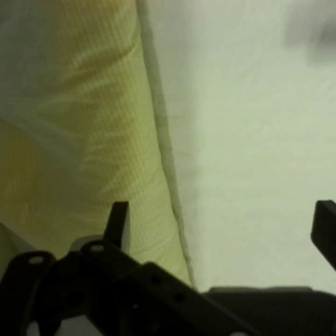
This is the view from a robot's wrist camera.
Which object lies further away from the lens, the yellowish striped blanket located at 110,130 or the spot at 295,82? The yellowish striped blanket located at 110,130.
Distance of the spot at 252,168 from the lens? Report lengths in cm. 55.3 cm.
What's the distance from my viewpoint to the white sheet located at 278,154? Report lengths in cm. 50.9 cm.
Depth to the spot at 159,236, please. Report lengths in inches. 26.3 in.
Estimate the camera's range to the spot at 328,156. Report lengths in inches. 18.2 in.
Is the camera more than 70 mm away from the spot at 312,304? Yes.
